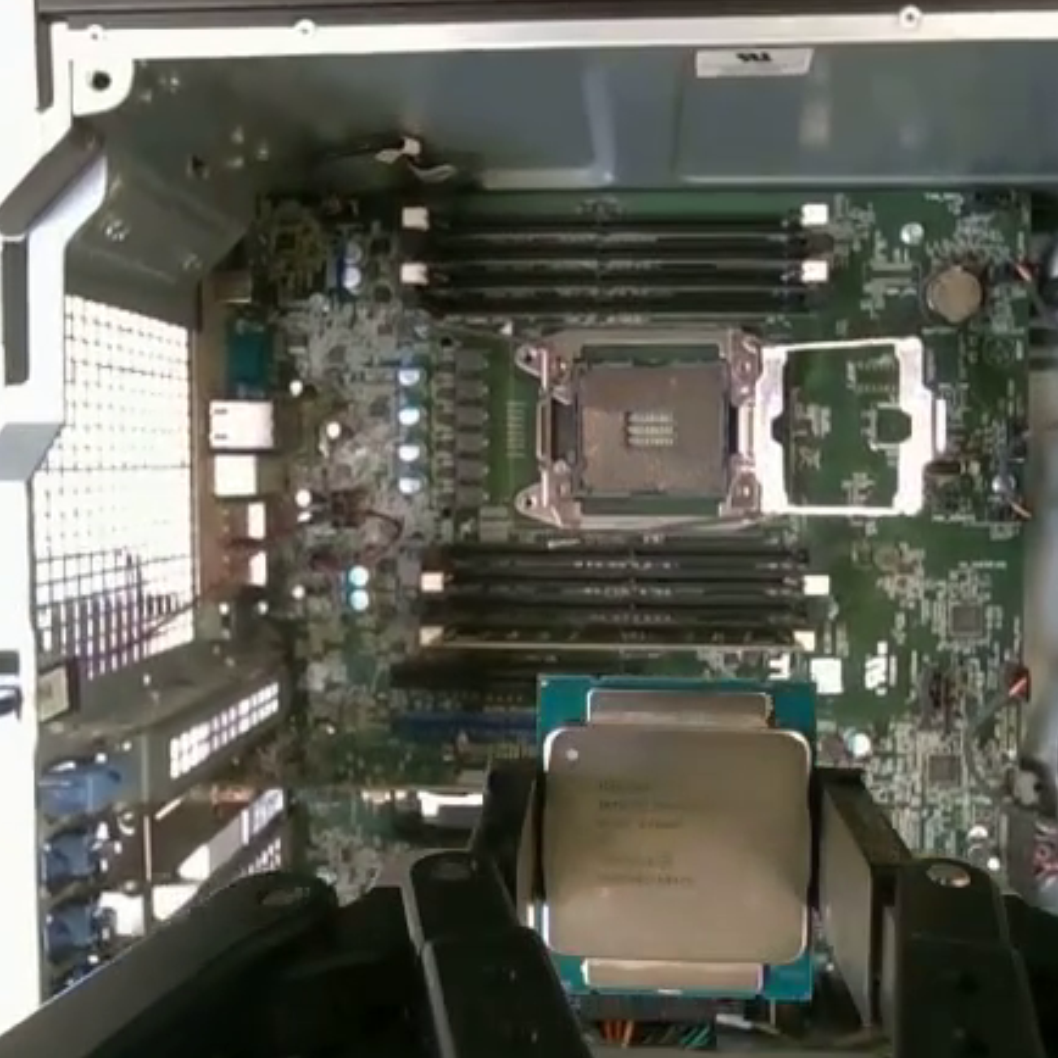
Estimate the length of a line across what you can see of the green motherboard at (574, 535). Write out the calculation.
True size ≈ 28.8 cm
Endpoints: (280, 543), (1025, 523)
Apparent size = √((1025 − 280)² + (543 − 523)²) = 745 px
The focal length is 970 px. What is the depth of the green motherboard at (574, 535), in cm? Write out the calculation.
Distance = focal length × true size ÷ apparent size = 970 × 28.8 ÷ 745 = 37.5 cm
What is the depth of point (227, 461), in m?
0.350
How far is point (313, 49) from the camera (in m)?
0.223
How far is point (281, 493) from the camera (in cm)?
37.1
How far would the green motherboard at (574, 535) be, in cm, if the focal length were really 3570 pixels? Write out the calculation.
Distance = focal length × true size ÷ apparent size = 3570 × 28.8 ÷ 745 = 138.0 cm
